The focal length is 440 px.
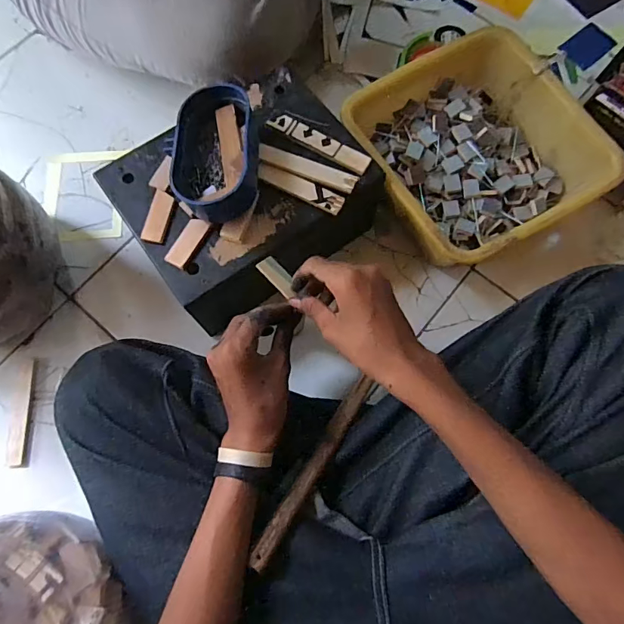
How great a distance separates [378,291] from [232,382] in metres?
0.16

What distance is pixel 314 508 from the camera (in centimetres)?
42.7

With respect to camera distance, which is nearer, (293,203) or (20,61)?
(293,203)

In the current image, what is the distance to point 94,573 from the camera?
1.378 ft

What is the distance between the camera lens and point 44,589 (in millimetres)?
374

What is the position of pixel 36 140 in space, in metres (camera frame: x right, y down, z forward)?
(-0.417, -0.260, 0.660)

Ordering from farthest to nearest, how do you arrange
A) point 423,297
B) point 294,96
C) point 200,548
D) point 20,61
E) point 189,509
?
point 20,61, point 423,297, point 294,96, point 189,509, point 200,548

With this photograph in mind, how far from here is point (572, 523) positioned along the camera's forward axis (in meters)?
0.32

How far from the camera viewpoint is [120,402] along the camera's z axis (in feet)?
1.40

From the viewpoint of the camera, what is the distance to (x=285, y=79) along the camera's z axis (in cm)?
54.4

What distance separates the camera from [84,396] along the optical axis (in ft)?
1.40

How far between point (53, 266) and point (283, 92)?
357 millimetres

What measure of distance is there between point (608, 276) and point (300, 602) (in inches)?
15.36

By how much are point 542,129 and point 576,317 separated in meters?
0.35

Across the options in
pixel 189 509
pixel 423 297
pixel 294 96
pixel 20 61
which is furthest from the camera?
pixel 20 61

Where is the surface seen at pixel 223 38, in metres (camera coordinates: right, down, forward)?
(-0.107, -0.333, 0.532)

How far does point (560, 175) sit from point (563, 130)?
0.06 m

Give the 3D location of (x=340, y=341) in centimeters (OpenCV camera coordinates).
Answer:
(2.5, 2.7, 39.0)

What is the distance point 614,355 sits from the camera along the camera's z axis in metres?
0.36

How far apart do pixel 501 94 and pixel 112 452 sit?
661 millimetres

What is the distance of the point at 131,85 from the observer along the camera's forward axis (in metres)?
0.68

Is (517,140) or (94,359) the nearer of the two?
(94,359)
